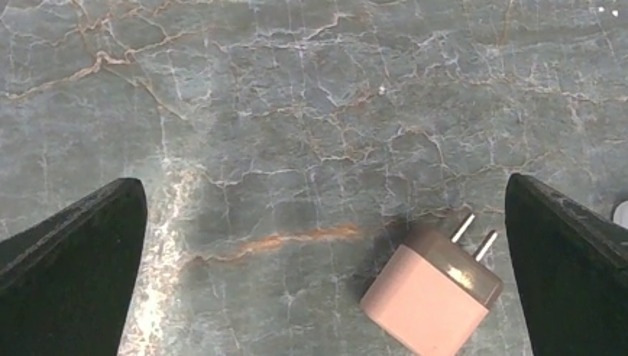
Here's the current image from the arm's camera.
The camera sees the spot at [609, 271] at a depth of nine centimetres.
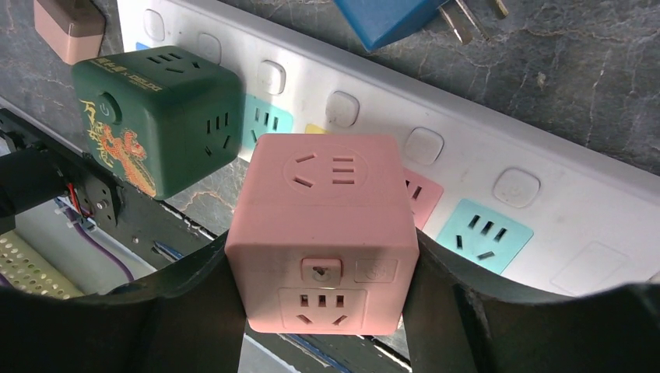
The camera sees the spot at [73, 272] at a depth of fifty-seven centimetres.
